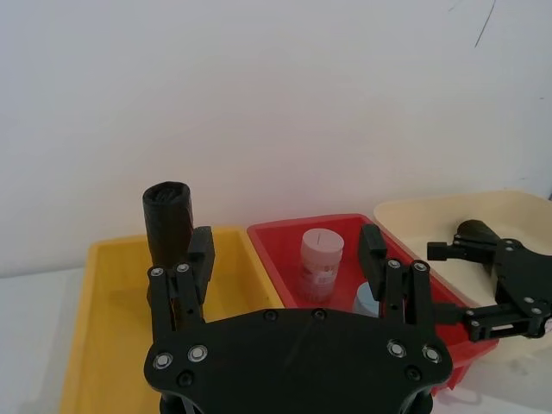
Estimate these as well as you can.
Input: If I'm looking through this camera, how far away is the point at (x=18, y=167)?
Output: Depth: 40.3 centimeters.
Input: depth from camera for the point at (x=479, y=110)
Output: About 56.8 centimeters from the camera.
Input: From where this photo was taken, how far away is the point at (x=291, y=310)?
Output: Somewhere near 12.5 centimeters.
Input: Is the point at (x=512, y=81) more distant from the camera than 130 centimeters? True or false?
Output: false
Input: Next, the distance between the point at (x=461, y=159) and the point at (x=177, y=247).
Output: My estimate is 53.7 centimeters.
Input: Depth estimate for the point at (x=96, y=388), please.
Output: The point at (x=96, y=388) sits about 30.5 centimeters away.
Input: Let me know the depth of the point at (x=461, y=159).
Output: 61.6 centimeters or so.
Input: how far away is the point at (x=177, y=247) from the camera in this shot
Output: 32.9 centimeters from the camera.
